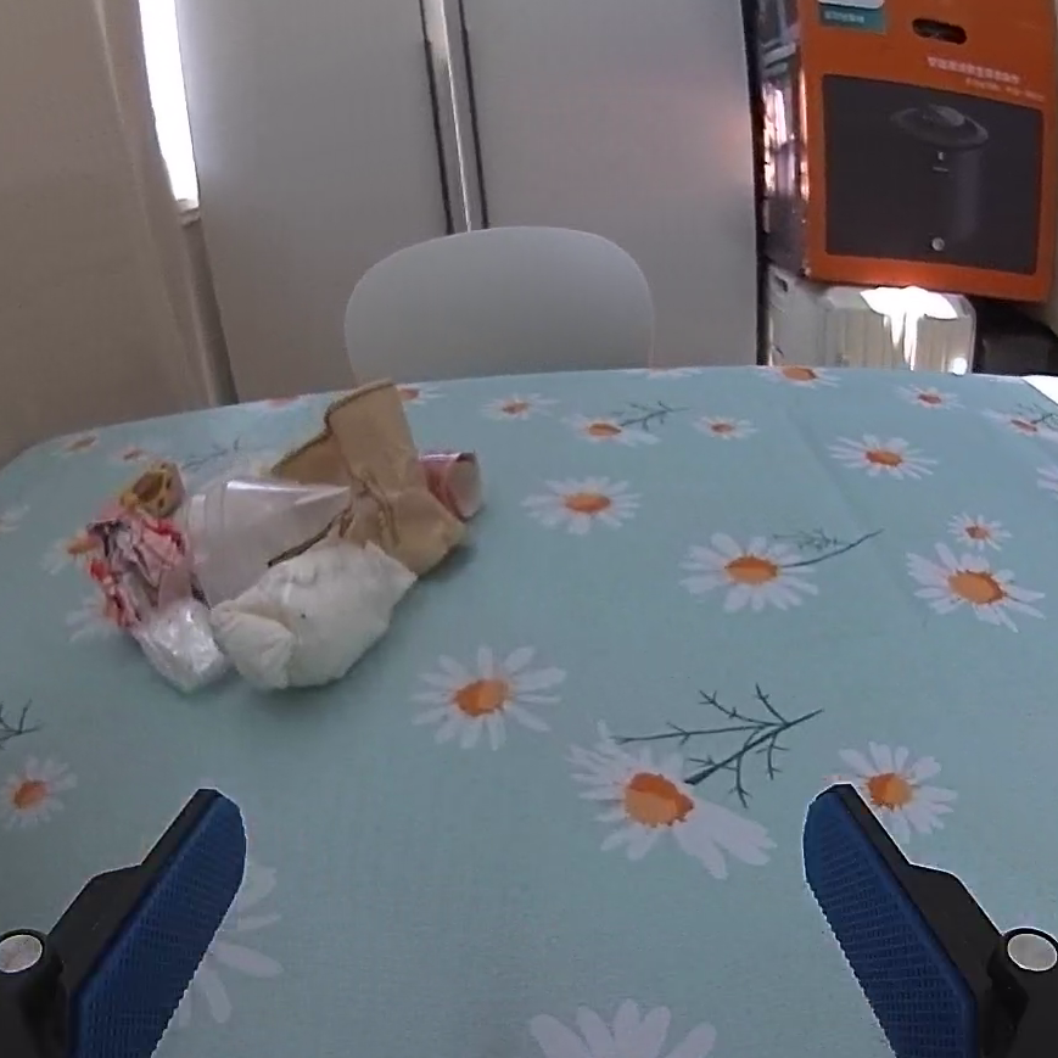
Prompt: With respect to the white tissue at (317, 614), is the orange box at (905, 65) on the right or the left as seen in the photo?
Response: right

Prompt: Is the gripper opening of 1 inch too narrow to fit around the white tissue? Yes or no?
Response: yes

Prompt: Compared to the orange box at (905, 65), is the white tissue down or up on screen?
Response: down

Prompt: Okay, so there's the white tissue. Is the orange box at (905, 65) closer to the camera than that, or farther?
Response: farther

